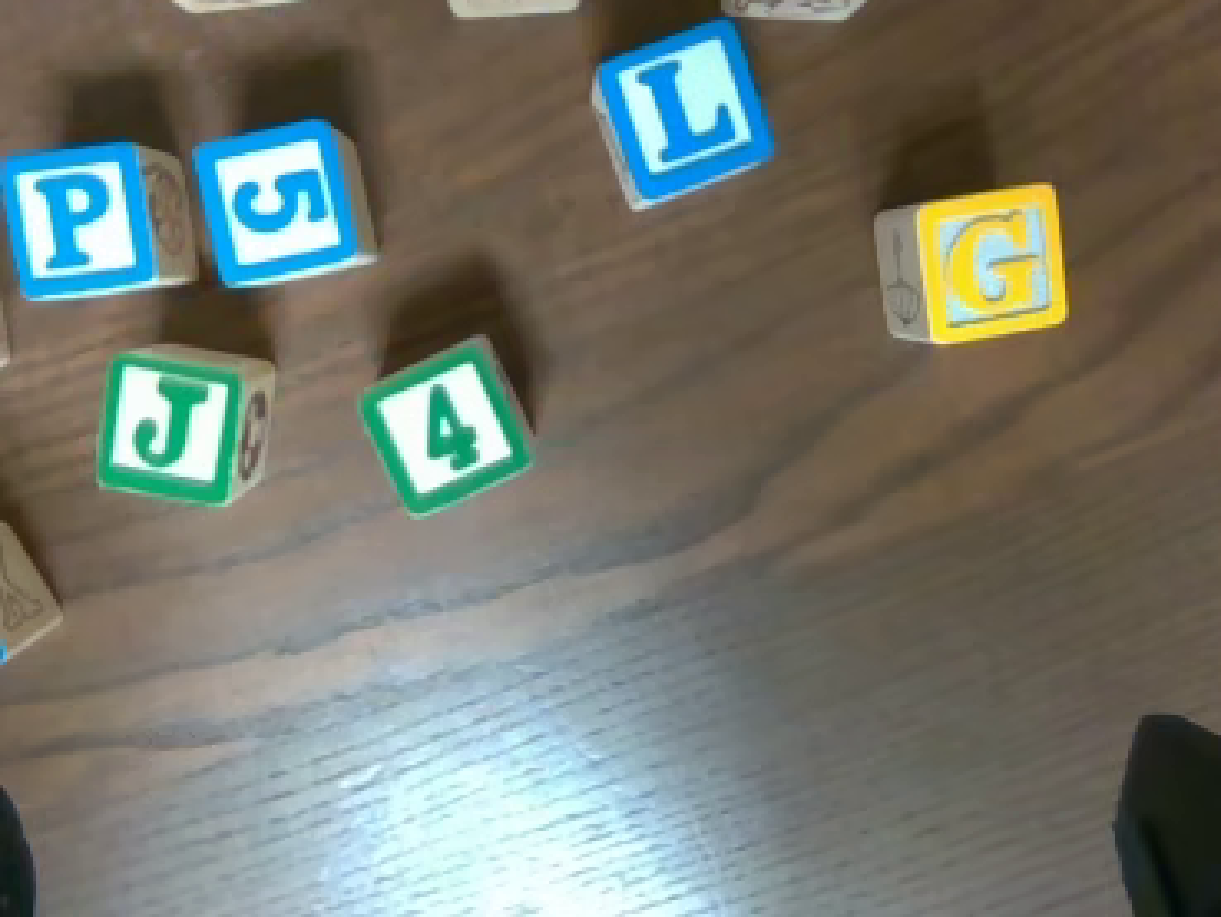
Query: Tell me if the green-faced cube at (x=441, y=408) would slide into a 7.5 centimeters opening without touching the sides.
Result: Yep.
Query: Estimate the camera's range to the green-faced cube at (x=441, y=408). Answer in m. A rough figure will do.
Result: 0.23
